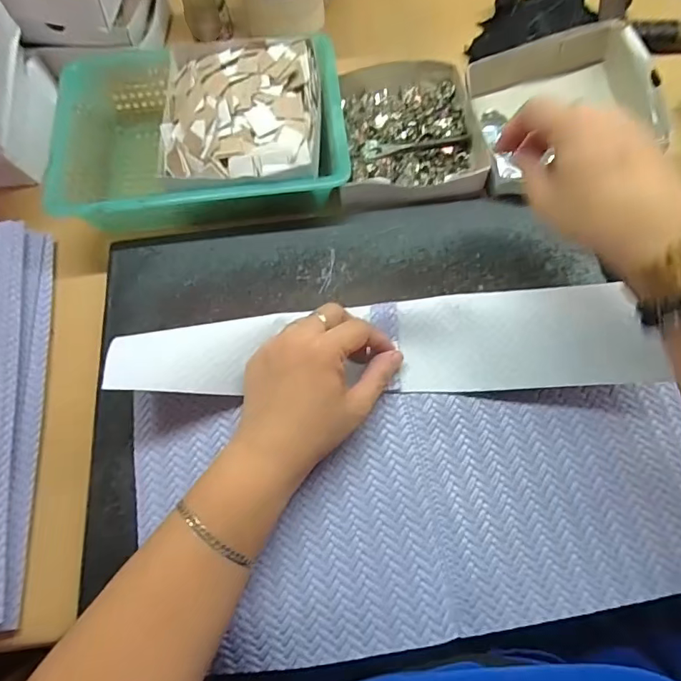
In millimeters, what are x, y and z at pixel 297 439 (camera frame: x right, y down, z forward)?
(-26, 61, 293)

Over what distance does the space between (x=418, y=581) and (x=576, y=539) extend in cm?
10.9

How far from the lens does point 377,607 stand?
0.988 feet

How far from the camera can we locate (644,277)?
25.6 cm

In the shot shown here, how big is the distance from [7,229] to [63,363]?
0.126 meters

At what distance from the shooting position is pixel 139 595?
25.2 cm

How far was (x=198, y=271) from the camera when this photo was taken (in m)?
0.392

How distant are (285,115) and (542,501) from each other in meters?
0.356

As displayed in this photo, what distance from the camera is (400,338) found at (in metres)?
0.356

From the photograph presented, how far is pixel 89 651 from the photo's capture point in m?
0.242

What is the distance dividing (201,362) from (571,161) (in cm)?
26.7

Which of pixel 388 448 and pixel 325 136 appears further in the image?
pixel 325 136

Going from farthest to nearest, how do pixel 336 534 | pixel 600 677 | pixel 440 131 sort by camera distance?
pixel 440 131, pixel 336 534, pixel 600 677

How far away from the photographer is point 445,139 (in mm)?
445

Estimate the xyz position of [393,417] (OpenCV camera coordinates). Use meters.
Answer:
(0.039, 0.056, 0.342)

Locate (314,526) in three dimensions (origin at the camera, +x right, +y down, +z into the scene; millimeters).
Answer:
(-18, 125, 318)

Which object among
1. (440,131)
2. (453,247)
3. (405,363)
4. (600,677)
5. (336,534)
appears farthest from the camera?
(440,131)

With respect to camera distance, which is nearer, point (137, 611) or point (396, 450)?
point (137, 611)

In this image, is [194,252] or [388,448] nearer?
[388,448]

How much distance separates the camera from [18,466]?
0.345 meters

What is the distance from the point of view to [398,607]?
0.986ft

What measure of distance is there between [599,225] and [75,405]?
1.317 feet

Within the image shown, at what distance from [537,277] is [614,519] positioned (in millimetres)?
184
